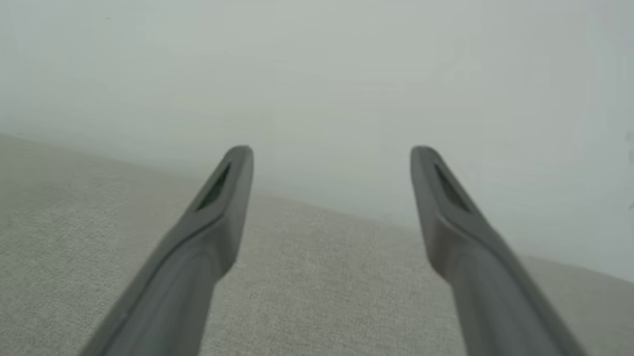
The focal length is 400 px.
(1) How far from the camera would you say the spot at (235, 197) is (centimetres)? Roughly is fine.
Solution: 9 cm.
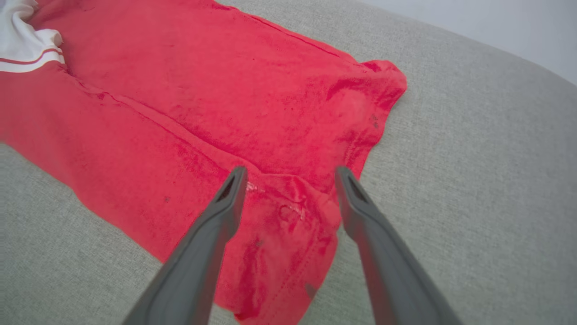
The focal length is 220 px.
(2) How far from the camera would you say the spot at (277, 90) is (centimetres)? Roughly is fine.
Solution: 20 cm.
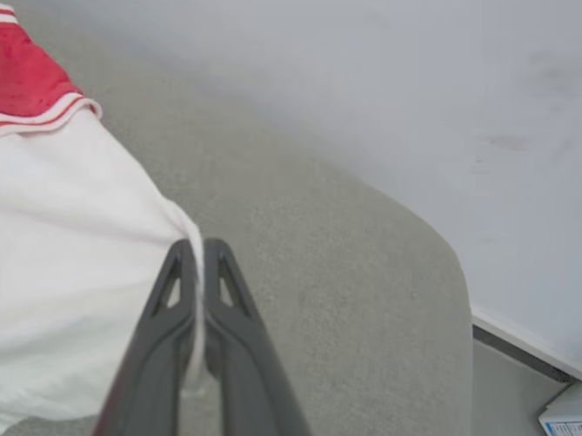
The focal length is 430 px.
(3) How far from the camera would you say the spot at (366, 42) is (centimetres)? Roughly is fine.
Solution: 49 cm.
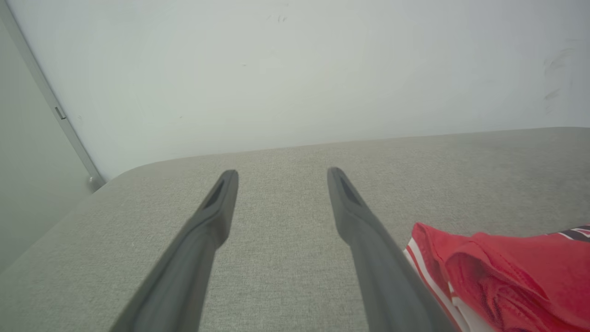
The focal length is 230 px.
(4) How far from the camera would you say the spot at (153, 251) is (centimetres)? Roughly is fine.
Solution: 26 cm.
